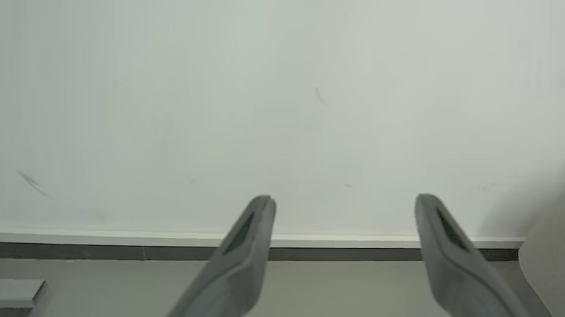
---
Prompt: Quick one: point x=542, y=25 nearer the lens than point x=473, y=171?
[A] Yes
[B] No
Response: A

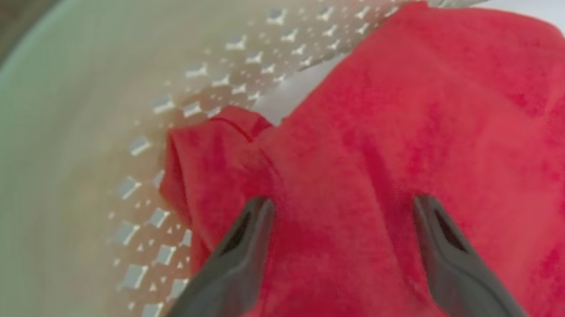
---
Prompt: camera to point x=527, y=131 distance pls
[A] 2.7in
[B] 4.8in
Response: B

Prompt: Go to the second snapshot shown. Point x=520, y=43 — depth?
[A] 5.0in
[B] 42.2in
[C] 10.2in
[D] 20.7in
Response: A

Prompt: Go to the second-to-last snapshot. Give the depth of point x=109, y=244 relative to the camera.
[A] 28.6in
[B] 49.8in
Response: A

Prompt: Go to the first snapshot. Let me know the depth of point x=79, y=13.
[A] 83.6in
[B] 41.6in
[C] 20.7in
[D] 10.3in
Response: C

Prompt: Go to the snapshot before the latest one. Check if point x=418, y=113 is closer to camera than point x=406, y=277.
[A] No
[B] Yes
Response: B

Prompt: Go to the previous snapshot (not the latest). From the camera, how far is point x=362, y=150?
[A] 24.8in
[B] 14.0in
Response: A

